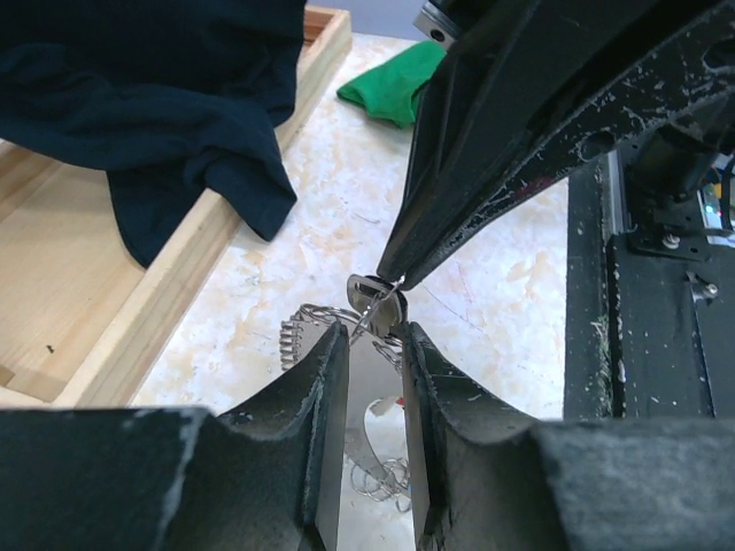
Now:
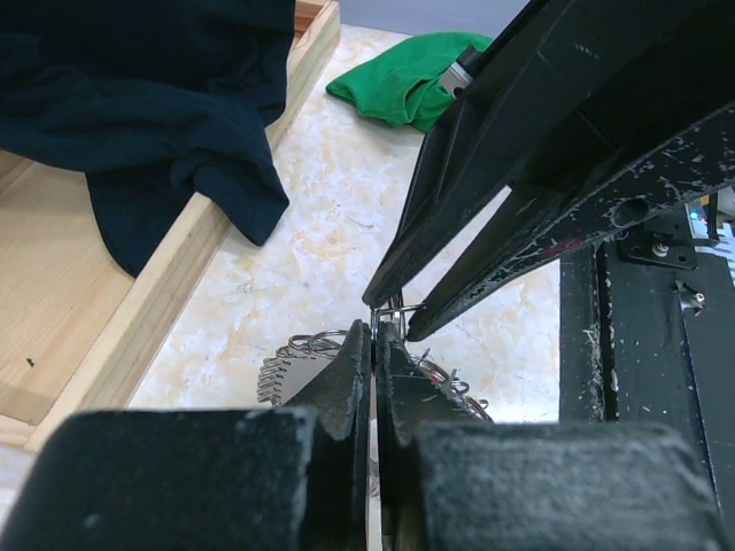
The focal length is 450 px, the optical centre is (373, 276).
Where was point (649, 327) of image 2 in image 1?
[659, 319]
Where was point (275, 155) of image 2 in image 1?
[285, 156]
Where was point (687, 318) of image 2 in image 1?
[699, 309]
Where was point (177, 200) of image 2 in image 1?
[190, 197]
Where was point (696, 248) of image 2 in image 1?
[709, 239]
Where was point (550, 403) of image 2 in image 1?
[554, 393]
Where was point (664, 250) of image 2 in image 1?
[675, 242]
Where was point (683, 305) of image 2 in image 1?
[695, 297]
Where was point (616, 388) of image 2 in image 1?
[623, 379]
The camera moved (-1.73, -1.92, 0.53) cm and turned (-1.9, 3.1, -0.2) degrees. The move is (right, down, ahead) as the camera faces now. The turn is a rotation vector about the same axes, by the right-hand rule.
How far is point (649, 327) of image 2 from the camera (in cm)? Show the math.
Match in image 1: (659, 319)
Lens distortion: small
Without the rotation = (659, 319) rotated by (1.9, -3.1, 0.2) degrees = (625, 304)
Disparity in x = 625 − 649 = -24 px
Pixels from centre = 625 − 373 = 252 px
Depth = (focal length × move right − pixels from centre × move ahead) ÷ disparity = (450 × (-1.73) − 252 × 0.53) ÷ (-24) = (-778.5 − 133.56) ÷ (-24) = -912.06 ÷ (-24) = 38.0 cm
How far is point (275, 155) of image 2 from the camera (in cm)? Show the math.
Match in image 1: (285, 156)
Lens distortion: small
Without the rotation = (285, 156) rotated by (1.9, -3.1, 0.2) degrees = (259, 138)
Disparity in y = 138 − 155 = -17 px
Pixels from centre = 138 − 276 = -138 px
Depth = (focal length × move down − pixels from centre × move ahead) ÷ disparity = (450 × (-1.92) − (-138) × 0.53) ÷ (-17) = (-864 − (-73.14)) ÷ (-17) = -790.86 ÷ (-17) = 46.5 cm
